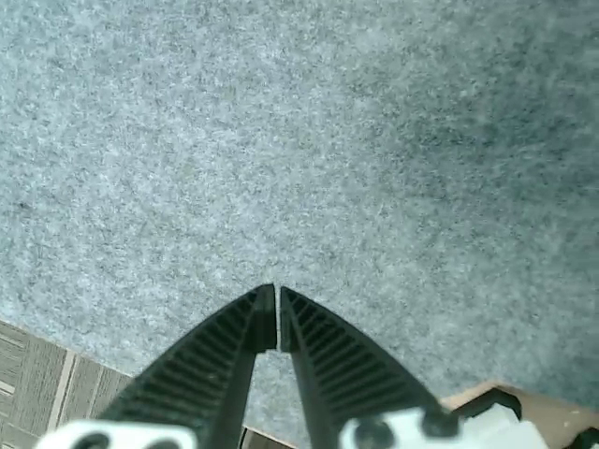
(1) At what distance from the camera does the surface at (543, 296) appear?
Solution: 20.6 cm.
(2) Check: the surface at (294, 109) nearer than 9 cm to camera?
Solution: No.
(3) Looking at this photo, what's the depth of the surface at (256, 155)?
Solution: 21.3 cm.
(4) Please determine how far apart the surface at (113, 386) and the surface at (121, 193) are.
Solution: 98.4 cm.
